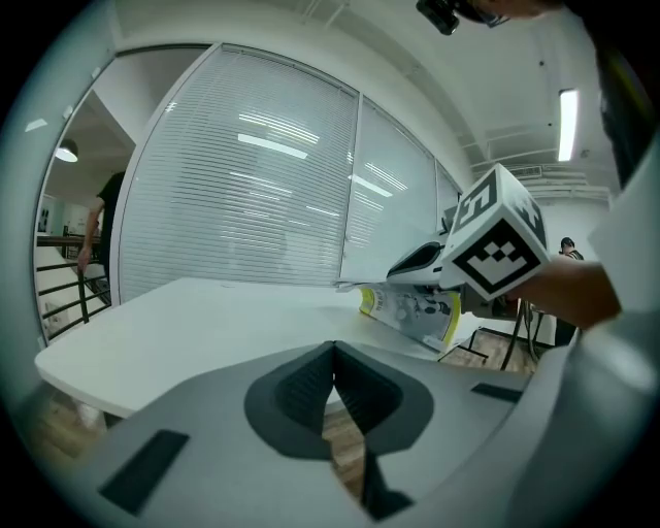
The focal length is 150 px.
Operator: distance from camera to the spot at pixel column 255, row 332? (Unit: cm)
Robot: 23.8 cm.
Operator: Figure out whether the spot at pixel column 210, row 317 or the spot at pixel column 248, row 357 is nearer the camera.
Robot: The spot at pixel column 248, row 357.
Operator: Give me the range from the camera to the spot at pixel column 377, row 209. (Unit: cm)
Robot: 95.8 cm.
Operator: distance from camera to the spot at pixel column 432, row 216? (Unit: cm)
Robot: 131.7 cm.
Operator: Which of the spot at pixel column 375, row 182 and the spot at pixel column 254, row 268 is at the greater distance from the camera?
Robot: The spot at pixel column 375, row 182.
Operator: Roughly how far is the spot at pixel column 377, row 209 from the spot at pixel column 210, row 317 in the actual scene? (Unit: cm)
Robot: 100.0 cm.
